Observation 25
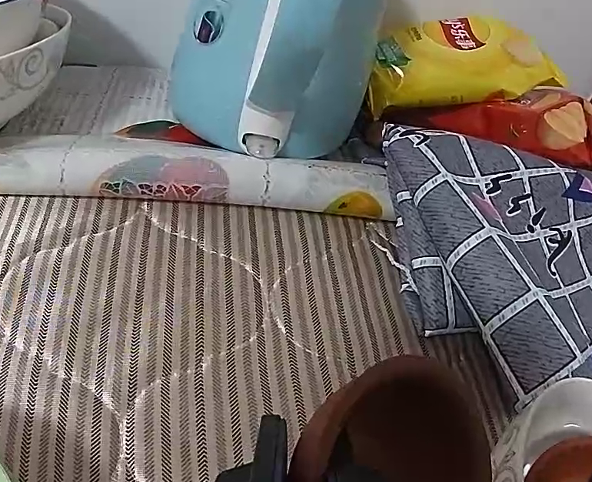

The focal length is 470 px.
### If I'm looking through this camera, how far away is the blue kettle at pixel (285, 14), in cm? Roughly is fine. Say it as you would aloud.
Twenty-one centimetres

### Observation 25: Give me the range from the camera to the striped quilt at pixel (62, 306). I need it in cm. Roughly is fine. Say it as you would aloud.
Twenty-two centimetres

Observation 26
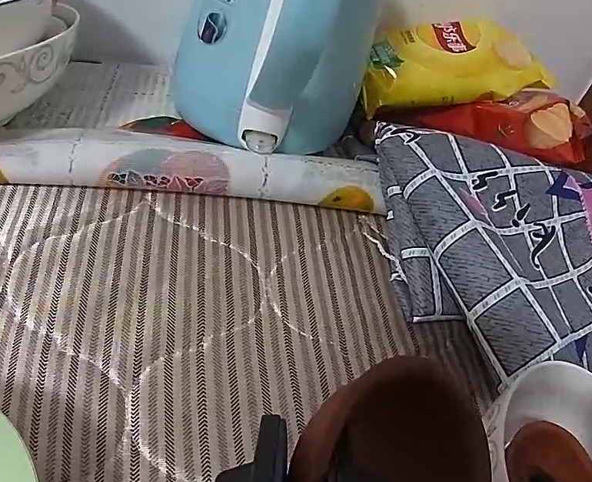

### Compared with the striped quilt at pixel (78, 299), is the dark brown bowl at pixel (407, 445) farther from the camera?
Nope

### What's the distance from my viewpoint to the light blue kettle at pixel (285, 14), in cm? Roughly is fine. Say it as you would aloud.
Twenty-two centimetres

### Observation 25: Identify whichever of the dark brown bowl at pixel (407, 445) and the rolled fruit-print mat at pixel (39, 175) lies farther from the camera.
The rolled fruit-print mat

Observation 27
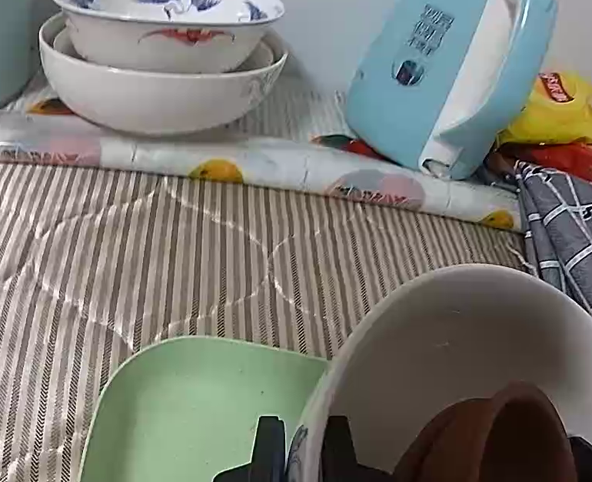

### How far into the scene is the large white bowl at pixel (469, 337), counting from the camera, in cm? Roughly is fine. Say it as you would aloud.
Fourteen centimetres

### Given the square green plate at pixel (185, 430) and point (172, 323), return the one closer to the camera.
The square green plate at pixel (185, 430)

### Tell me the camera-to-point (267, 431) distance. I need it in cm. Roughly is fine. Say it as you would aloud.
Ten centimetres

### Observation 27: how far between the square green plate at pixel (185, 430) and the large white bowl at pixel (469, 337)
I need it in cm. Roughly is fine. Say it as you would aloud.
Fourteen centimetres

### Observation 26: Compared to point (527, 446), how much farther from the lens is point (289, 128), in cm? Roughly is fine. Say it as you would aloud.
Twelve centimetres

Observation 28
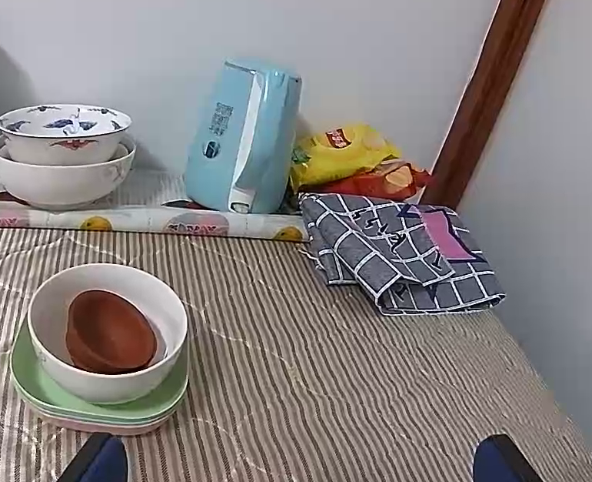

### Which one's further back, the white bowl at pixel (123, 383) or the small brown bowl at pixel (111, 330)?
The small brown bowl

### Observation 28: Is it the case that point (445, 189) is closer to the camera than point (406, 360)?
Nope

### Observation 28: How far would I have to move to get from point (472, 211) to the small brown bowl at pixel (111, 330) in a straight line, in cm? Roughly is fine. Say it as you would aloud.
Seventy-three centimetres

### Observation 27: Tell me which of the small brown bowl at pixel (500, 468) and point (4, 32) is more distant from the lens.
Point (4, 32)

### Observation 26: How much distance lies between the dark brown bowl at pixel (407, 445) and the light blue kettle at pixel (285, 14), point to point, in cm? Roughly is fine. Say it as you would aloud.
Twenty centimetres

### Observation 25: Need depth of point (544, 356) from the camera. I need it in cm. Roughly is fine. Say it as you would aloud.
Twenty-one centimetres

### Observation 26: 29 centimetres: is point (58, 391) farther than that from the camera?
Nope

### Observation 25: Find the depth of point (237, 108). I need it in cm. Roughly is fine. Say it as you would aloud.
Twenty-nine centimetres

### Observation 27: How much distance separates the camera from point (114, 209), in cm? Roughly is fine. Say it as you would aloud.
Thirty centimetres

